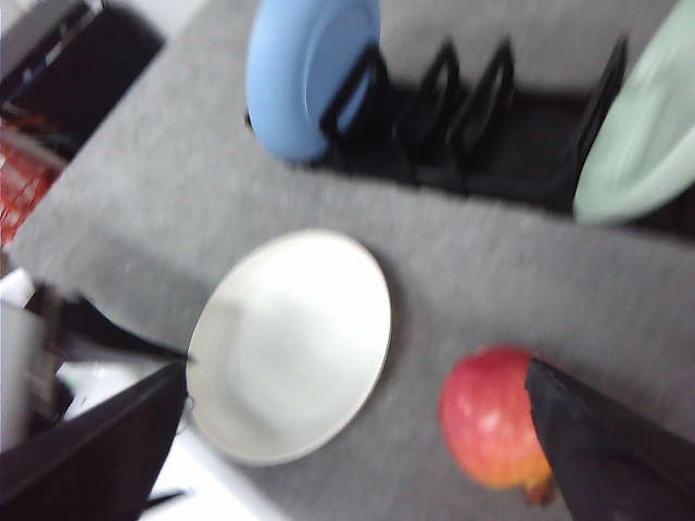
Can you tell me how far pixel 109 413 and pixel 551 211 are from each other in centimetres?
34.8

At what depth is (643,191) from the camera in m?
0.246

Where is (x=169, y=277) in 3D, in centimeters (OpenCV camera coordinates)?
(-21.1, 2.0, 55.5)

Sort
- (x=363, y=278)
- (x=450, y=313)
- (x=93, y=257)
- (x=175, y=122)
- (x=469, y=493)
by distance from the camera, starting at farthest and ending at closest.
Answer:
(x=175, y=122)
(x=93, y=257)
(x=363, y=278)
(x=450, y=313)
(x=469, y=493)

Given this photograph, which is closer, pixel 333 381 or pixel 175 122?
pixel 333 381

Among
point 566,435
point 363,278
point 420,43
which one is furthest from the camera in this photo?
point 420,43

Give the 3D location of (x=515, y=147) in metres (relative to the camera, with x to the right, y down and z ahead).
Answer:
(0.133, -0.094, 0.415)

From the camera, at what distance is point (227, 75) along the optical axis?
72.1cm

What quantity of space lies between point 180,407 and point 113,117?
84.8 cm

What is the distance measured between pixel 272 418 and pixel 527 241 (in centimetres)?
24.6

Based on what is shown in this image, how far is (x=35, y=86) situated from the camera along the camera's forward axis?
1.418m

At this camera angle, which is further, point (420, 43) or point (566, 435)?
point (420, 43)

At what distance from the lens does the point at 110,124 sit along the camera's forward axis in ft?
2.704

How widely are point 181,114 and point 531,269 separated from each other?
1.883 ft

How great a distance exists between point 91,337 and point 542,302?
0.314 meters

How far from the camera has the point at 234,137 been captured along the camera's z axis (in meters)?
0.633

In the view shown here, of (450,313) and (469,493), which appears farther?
(450,313)

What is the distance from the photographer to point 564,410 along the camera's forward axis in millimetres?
102

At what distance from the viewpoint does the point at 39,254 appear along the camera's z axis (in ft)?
2.359

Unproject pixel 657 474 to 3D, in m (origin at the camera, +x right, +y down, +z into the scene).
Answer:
(0.046, 0.033, 0.076)

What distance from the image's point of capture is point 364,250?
0.448m

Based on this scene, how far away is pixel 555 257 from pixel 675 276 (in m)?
0.075

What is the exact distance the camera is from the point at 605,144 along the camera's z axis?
0.350m
